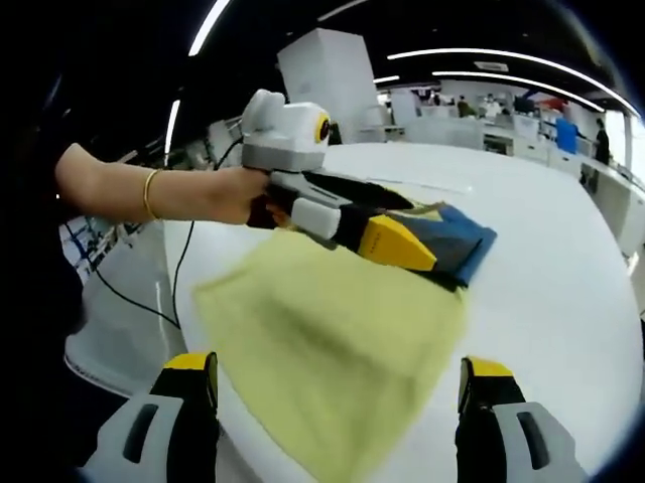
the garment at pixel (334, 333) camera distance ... 209 millimetres
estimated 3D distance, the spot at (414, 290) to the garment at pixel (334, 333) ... 100 millimetres
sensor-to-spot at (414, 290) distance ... 224 millimetres
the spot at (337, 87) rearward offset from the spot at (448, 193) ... 1867 millimetres
